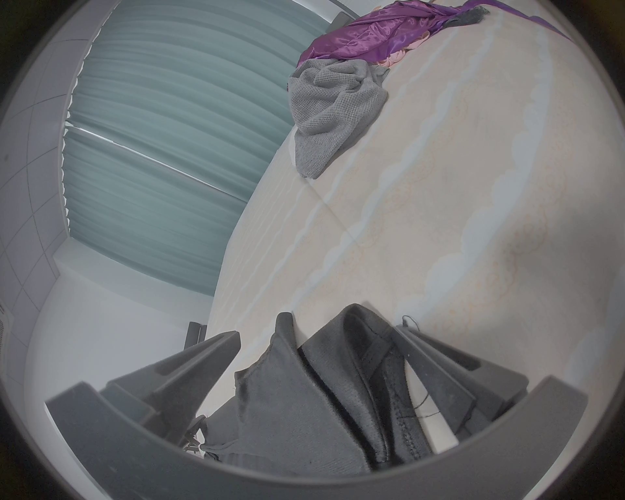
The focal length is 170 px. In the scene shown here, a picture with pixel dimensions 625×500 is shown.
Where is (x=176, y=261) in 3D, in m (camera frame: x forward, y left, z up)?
(1.817, 1.753, -0.150)

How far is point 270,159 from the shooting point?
1319 mm

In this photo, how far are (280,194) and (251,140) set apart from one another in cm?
117.9

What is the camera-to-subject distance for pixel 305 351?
0.12m

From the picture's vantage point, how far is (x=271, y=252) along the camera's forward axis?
11.21 inches

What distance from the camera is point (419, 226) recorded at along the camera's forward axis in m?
0.09

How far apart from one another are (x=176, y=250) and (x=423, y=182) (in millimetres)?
2372

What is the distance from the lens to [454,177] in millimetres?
76

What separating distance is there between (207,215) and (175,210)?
0.36 meters

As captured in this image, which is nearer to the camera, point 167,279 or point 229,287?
point 229,287

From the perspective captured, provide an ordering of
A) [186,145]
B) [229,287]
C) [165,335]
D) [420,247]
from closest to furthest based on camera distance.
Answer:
[420,247], [229,287], [186,145], [165,335]

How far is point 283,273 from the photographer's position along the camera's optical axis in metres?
0.21

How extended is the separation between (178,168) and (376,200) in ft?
5.76

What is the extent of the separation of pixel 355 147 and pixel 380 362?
20.8cm

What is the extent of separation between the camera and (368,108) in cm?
15.5

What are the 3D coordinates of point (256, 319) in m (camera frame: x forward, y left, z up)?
(0.237, 0.084, -0.104)

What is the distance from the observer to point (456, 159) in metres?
0.08

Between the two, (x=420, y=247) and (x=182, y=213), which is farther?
(x=182, y=213)

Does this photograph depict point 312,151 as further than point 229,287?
No

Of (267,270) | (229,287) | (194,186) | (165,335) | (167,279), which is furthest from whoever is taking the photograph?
(167,279)

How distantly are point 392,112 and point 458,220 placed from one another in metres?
0.15

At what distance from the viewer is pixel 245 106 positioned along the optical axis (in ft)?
3.31

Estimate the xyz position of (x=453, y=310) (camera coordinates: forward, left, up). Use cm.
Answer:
(6.0, -6.4, -2.7)
